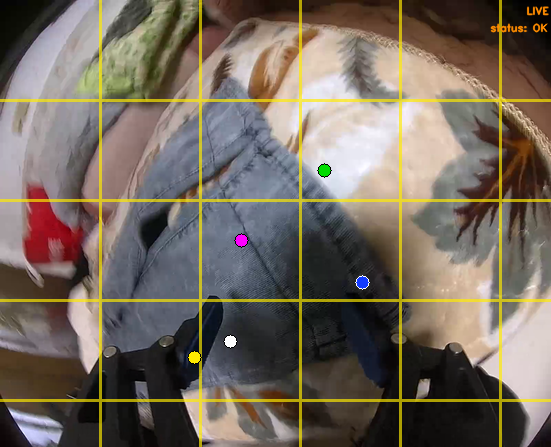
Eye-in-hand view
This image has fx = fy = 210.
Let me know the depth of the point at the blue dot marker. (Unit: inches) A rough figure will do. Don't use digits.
Four inches.
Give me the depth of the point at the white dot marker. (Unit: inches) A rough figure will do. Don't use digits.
Six inches.
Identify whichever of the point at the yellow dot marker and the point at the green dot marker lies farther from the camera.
The point at the green dot marker.
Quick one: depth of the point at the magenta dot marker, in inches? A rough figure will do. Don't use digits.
Six inches.
